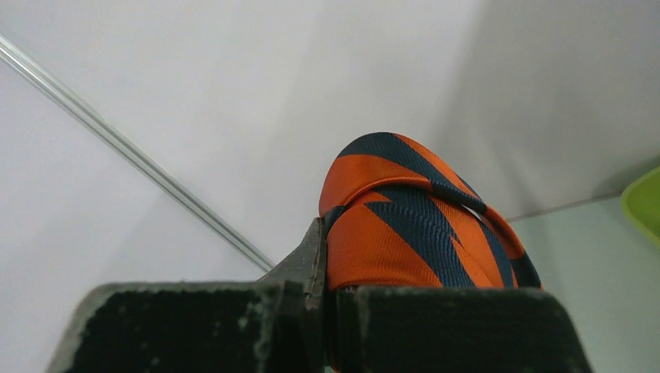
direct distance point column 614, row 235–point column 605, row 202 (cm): 8
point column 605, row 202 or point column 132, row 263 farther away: point column 132, row 263
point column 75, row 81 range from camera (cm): 72
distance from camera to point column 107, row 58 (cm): 67
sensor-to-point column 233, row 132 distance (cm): 73
